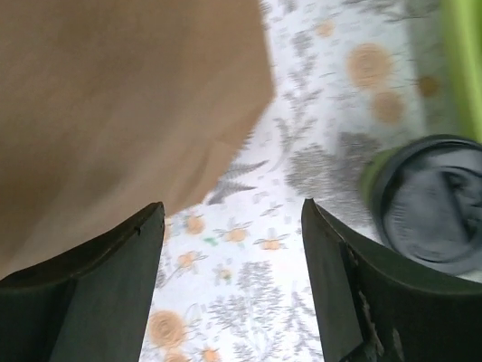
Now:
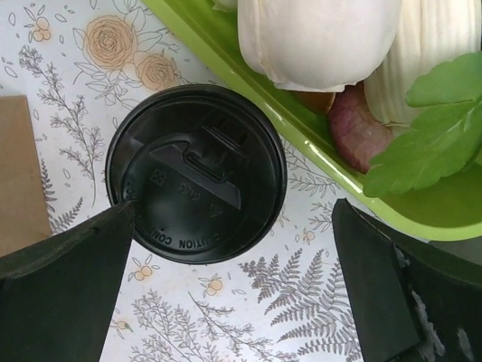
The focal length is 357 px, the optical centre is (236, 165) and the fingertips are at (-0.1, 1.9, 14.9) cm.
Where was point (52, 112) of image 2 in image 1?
[290, 87]
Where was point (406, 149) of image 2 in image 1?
out of view
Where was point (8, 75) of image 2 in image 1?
[275, 43]
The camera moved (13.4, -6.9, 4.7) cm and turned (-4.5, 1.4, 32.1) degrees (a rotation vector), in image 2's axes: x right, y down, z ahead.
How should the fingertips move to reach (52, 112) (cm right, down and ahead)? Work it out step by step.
Match in image 1: (290, 87)
Lens distortion: small
Without the rotation = (290, 87) rotated by (4.5, -1.4, -32.1) degrees = (224, 44)
Shift in x = 224 - 52 = 172 px
Pixels from centre = 224 - 236 = -12 px
Depth = (focal length * move right - pixels from centre * move ahead) / shift = (357 * 13.4 - (-12) * 4.7) / 172 = (4783.8 - (-56.4)) / 172 = 4840.2 / 172 = 28.1 cm
Right of the camera = (x - centre x) * depth / focal length = (52 - 236) * 28.1 / 357 = -14.5 cm
Down from the camera = (y - centre y) * depth / focal length = (112 - 165) * 28.1 / 357 = -4.2 cm
From the fingertips = (right, down, depth) - fingertips = (-14.5, -4.2, 28.1) - (-0.1, 1.9, 14.9) = (-14.4, -6.1, 13.2) cm
Between the fingers? no
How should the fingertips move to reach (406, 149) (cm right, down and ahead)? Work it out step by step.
Match in image 1: out of view, so can't triangulate
Depth: about 16.6 cm
Right of the camera = (x - centre x) * depth / focal length = (406 - 236) * 16.6 / 357 = 7.9 cm
Down from the camera = (y - centre y) * depth / focal length = (149 - 165) * 16.6 / 357 = -0.7 cm
From the fingertips = (right, down, depth) - fingertips = (7.9, -0.7, 16.6) - (-0.1, 1.9, 14.9) = (8.0, -2.6, 1.7) cm
Between the fingers? no
